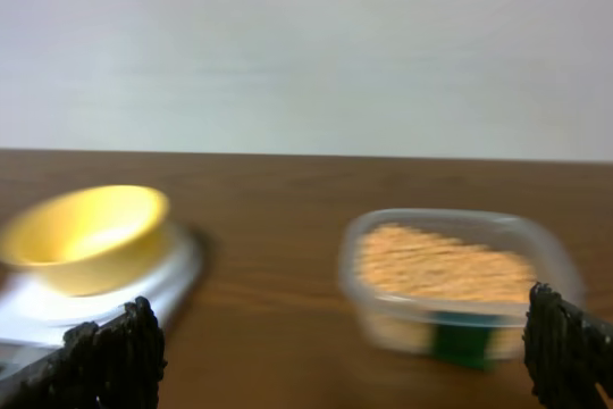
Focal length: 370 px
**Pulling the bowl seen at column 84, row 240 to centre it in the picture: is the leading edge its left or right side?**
Right

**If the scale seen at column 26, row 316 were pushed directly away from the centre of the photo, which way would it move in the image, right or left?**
Left

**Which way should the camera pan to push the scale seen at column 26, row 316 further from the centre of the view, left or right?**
Right

